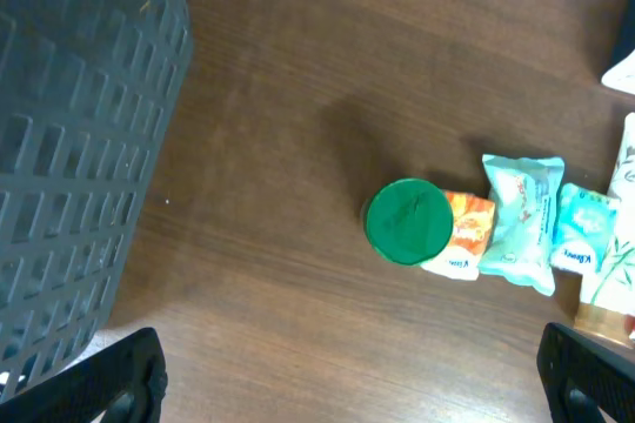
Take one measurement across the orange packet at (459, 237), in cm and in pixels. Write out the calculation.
Real span ~ 7.6 cm
Edges: (448, 276), (473, 195)
Apparent span = sqrt((473 - 448)**2 + (276 - 195)**2) = 85 px
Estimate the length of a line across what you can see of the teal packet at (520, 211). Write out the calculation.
Real span ~ 11.6 cm
Edges: (518, 285), (523, 159)
Apparent span = sqrt((523 - 518)**2 + (285 - 159)**2) = 126 px
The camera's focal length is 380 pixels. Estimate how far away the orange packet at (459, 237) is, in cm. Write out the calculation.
Distance = focal length * real span / apparent span = 380 * 7.6 / 85 = 34.0 cm
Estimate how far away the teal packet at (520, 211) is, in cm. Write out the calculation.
Distance = focal length * real span / apparent span = 380 * 11.6 / 126 = 35.0 cm
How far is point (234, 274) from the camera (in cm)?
36.7
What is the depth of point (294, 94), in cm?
36.6
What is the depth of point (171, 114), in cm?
35.7
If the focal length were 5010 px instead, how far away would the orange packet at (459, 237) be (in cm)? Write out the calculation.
Distance = focal length * real span / apparent span = 5010 * 7.6 / 85 = 448.0 cm
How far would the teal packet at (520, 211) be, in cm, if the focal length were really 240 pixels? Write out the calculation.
Distance = focal length * real span / apparent span = 240 * 11.6 / 126 = 22.1 cm
